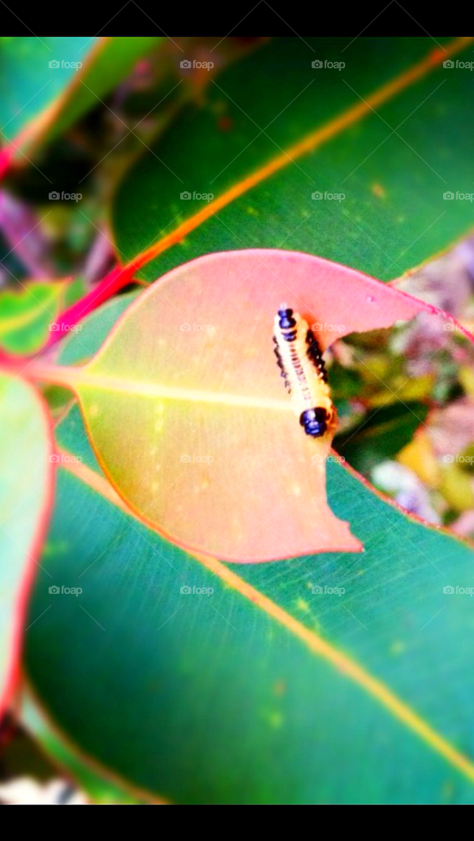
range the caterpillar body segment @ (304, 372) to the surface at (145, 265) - 3 centimeters
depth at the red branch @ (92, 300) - 11 centimeters
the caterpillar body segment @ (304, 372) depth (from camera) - 10 centimeters
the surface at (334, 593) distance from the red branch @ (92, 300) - 6 centimeters
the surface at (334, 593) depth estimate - 10 centimeters
